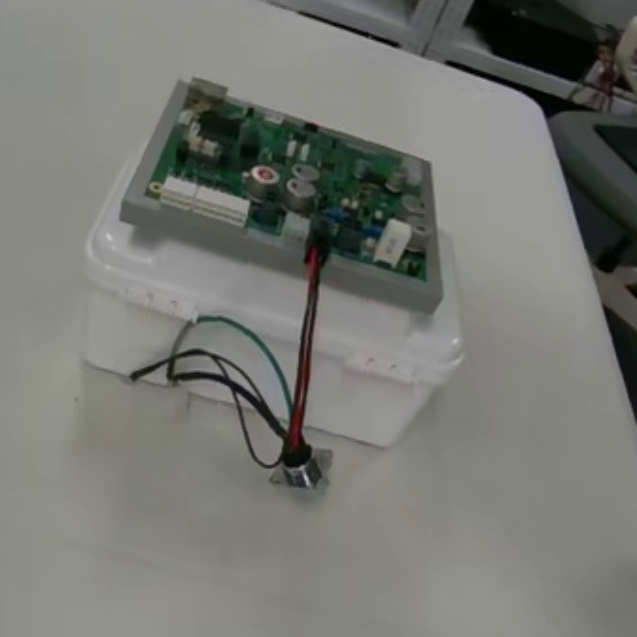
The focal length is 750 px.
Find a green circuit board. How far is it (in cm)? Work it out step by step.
Pixel: (216, 155)
Opposite edges: (166, 139), (434, 220)
Apparent span = sqrt((434 - 166)^2 + (220 - 139)^2) = 280 px
Physical span: about 18.3 cm
Depth = focal length * physical span / apparent span = 750 * 18.3 / 280 = 49.0 cm
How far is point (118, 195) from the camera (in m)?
0.49
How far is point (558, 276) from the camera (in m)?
0.81
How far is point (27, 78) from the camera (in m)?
0.77
